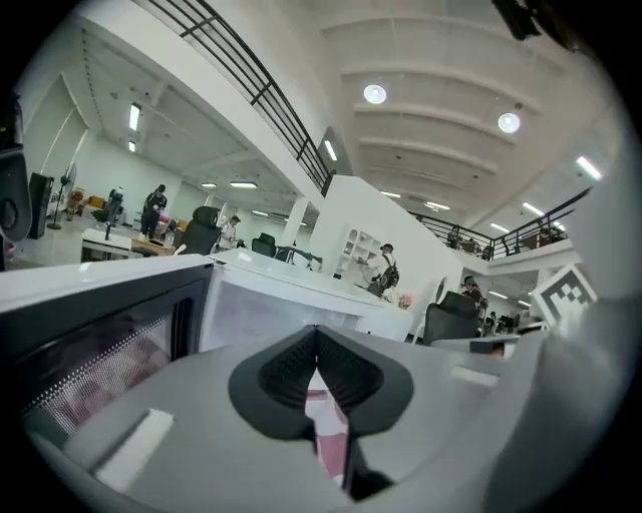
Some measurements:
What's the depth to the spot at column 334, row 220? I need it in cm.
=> Estimated at 349.1 cm.
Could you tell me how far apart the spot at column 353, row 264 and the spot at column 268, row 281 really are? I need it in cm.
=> 300.2 cm
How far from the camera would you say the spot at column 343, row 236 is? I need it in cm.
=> Roughly 330.1 cm.
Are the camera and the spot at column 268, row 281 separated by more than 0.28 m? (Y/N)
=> N
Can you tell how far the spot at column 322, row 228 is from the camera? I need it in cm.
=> Maybe 357.3 cm.
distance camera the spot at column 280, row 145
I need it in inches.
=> I'd say 89.8 in.
